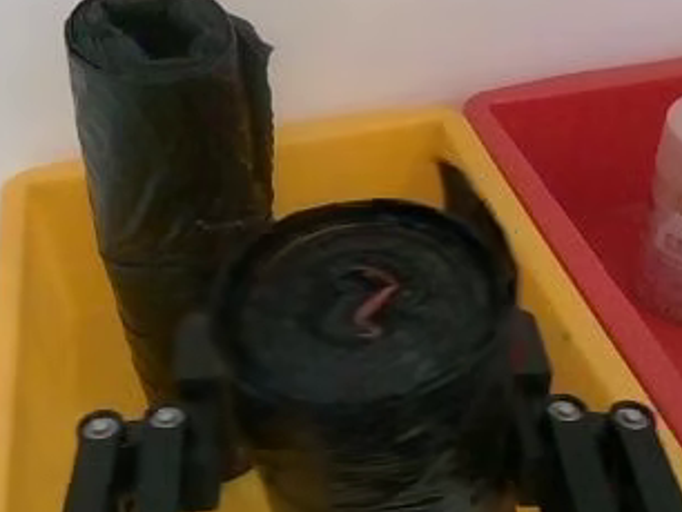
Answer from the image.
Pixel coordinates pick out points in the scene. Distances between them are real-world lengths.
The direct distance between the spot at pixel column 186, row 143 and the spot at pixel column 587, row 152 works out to 9.1 in.
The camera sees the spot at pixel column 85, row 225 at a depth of 13.9 in.
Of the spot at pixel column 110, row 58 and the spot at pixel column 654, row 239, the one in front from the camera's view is the spot at pixel column 110, row 58.
